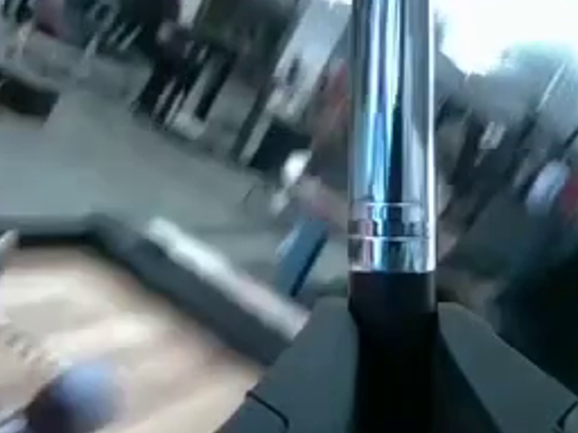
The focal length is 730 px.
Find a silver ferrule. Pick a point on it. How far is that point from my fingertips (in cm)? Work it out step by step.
Where the fingertips would meet: at (402, 346), depth: about 11.0 cm
Silver ferrule: at (391, 23), depth: about 9.4 cm
Ahead = object depth - fingertip depth = 9.4 - 11.0 = -1.6 cm
Right of the fingertips: about -0.3 cm
Down from the fingertips: about -4.4 cm
Total distance = sqrt(ahead^2 + right^2 + down^2) = sqrt((-1.6)^2 + (-0.3)^2 + (-4.4)^2) = 4.7 cm
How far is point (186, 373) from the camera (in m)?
0.58
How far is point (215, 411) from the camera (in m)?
0.55
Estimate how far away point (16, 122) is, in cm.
386.3
